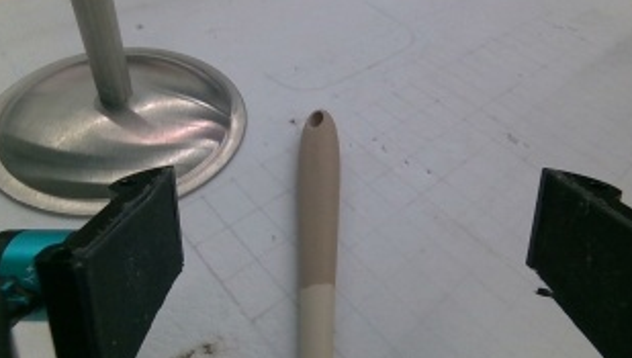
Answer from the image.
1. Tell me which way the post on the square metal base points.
The metal base is round, not square, and its post points upward.
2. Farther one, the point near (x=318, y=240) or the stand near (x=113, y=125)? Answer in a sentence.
Comparing the stand near (x=113, y=125) and the point near (x=318, y=240), the more distant object is the stand.
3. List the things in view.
Beige handle, round metal base with a post, black gripper fingers, teal part, white surface with faint lines
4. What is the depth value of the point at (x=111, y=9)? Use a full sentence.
The camera's distance to the point at (x=111, y=9) comes out to 212 mm.
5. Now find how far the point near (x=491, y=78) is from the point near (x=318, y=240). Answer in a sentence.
Measured point to point, the point near (x=318, y=240) and the point near (x=491, y=78) are 215 mm apart.
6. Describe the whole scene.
A two-tone beige handle with a hole near its rounded tip lies on a white surface marked with faint grid lines, between two black gripper fingers. Behind it on the left is a round, shiny metal base with a post rising from it. A bit of teal shows at the left edge.
